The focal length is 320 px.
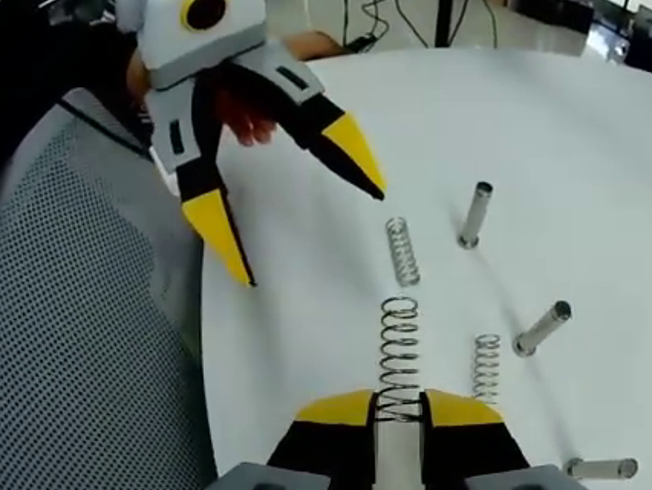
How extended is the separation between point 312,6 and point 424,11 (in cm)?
118.7

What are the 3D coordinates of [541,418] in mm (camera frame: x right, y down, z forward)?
(126, 108, 145)

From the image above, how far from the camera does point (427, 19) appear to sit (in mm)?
2388

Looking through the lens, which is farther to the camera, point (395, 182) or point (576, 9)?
point (576, 9)

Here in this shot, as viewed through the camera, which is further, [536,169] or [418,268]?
[536,169]

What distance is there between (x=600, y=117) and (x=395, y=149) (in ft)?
1.121

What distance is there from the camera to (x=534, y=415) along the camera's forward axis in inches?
5.80

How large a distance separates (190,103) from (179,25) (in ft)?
0.152

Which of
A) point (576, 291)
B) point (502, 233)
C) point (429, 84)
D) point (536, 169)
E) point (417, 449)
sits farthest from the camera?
point (429, 84)

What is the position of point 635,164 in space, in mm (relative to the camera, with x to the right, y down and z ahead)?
(384, -110, 261)

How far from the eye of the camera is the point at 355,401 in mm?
96

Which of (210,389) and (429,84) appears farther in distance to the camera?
(429,84)

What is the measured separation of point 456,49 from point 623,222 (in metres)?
0.420

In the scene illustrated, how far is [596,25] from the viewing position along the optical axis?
101.65 inches

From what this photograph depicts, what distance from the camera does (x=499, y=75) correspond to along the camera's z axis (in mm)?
401

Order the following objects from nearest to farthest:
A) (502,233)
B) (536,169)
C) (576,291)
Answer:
1. (576,291)
2. (502,233)
3. (536,169)

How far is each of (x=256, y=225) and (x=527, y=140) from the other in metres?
0.301

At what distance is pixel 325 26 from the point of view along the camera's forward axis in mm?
2325

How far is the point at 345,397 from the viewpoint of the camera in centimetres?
10.1

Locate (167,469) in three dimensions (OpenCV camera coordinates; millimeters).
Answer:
(-114, 143, 158)

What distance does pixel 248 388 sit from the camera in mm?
193

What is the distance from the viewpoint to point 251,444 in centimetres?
17.0

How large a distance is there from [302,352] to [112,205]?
0.184 m
